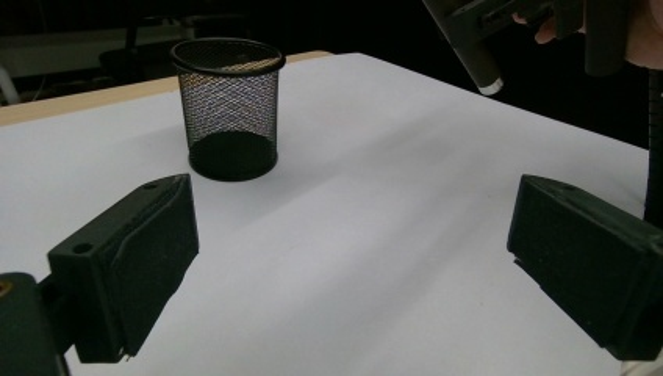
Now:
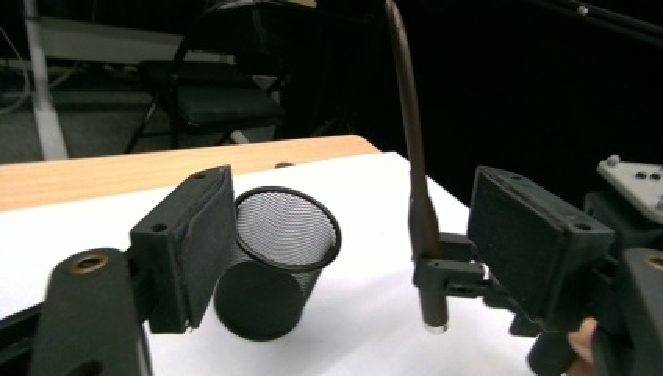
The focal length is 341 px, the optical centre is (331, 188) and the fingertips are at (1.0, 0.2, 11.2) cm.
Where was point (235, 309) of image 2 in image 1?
[209, 164]
